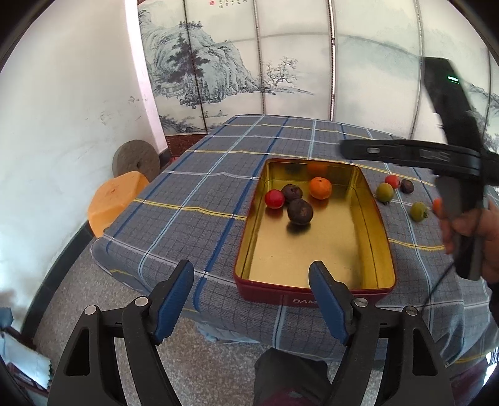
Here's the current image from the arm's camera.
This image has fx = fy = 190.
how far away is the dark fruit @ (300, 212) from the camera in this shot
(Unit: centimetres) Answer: Looks like 26.9 cm.
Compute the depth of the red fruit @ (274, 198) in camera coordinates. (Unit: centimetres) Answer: The camera is 29.3 cm from the red fruit @ (274, 198).
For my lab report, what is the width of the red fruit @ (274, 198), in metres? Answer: About 0.031 m.
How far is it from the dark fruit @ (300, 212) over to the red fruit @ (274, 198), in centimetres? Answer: roughly 4.7 cm
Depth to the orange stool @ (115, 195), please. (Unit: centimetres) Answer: The orange stool @ (115, 195) sits about 69.7 cm away.
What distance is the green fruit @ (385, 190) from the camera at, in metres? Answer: 0.282 m or so.
